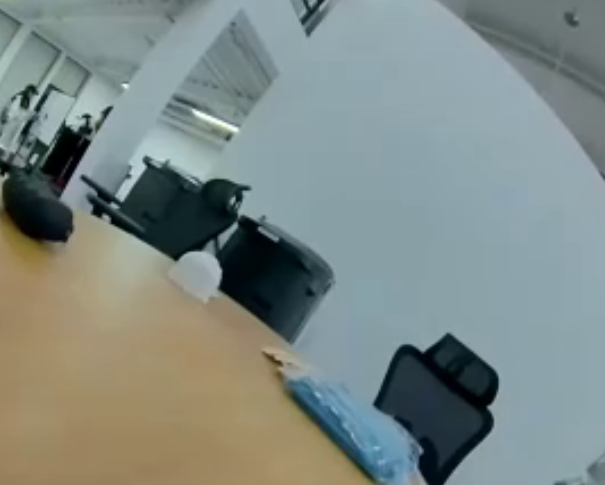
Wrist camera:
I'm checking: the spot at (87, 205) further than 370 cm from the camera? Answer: no
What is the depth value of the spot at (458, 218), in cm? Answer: 225.7 cm
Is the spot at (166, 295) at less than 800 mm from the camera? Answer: yes
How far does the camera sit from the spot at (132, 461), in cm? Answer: 15.1 cm
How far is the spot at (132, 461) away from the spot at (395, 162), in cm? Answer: 255.5 cm
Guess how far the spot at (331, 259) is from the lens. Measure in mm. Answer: 2389 mm
